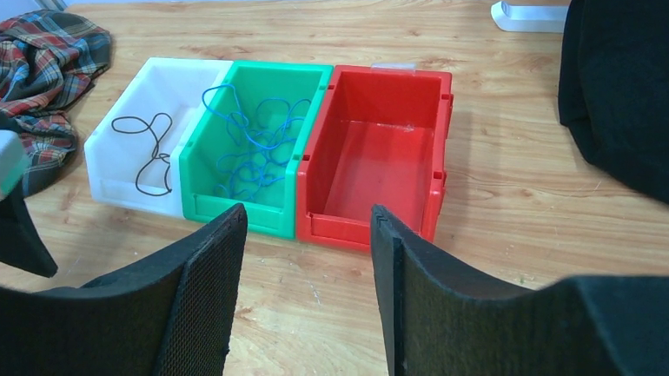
distance left right from fingers to the white plastic bin seen at (x=169, y=82)?

Left: 19.4 cm.

Is the white plastic bin seen at (x=169, y=82) beyond where the jaws end up after a 70 cm advance along their pointing direction? Write 1 for yes and 0 for no.

0

